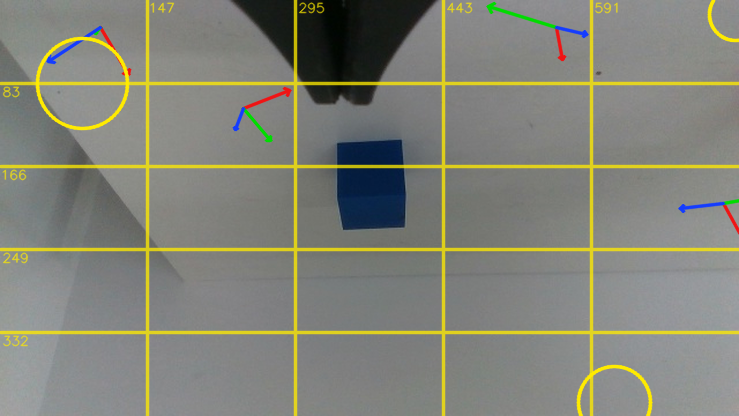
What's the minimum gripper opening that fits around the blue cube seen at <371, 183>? 4.9 centimeters
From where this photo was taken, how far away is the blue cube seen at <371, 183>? 38.4 centimeters
